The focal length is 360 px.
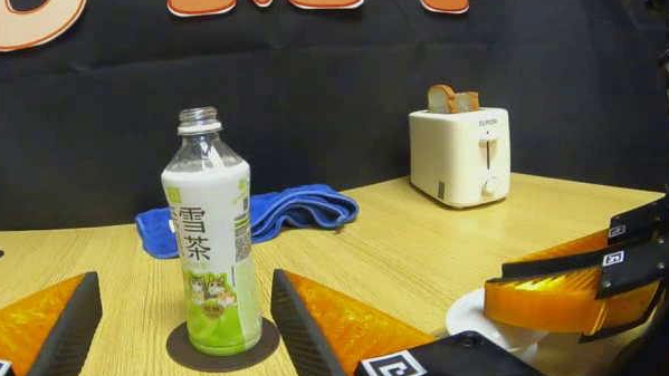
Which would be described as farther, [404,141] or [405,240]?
[404,141]

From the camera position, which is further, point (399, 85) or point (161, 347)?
point (399, 85)

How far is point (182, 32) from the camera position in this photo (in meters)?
0.47

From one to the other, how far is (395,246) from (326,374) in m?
0.36

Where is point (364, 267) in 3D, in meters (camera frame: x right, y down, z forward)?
(0.039, 0.098, 0.390)

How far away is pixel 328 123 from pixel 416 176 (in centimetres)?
21.0

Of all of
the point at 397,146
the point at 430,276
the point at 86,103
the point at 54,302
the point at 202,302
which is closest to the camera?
the point at 54,302

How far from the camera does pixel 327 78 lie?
608 millimetres

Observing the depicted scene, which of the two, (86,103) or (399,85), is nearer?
(86,103)

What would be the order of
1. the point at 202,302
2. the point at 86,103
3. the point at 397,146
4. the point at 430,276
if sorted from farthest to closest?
the point at 397,146 > the point at 86,103 > the point at 430,276 > the point at 202,302

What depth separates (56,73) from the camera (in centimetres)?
40.1

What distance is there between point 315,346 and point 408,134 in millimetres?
665

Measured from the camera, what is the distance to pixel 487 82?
755mm

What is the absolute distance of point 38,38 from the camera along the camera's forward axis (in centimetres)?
36.6

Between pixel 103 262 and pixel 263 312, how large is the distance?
24.9 centimetres

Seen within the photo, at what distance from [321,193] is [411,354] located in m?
0.45

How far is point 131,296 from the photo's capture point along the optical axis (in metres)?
0.32

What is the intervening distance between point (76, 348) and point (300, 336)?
79 mm

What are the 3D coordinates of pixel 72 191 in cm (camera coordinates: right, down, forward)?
(-43.6, 2.3, 48.8)

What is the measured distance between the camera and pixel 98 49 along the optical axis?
0.42m

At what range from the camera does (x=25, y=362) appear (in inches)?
2.42

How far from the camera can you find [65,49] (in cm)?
39.4

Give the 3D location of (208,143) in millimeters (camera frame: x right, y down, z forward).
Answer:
(-73, -29, 198)
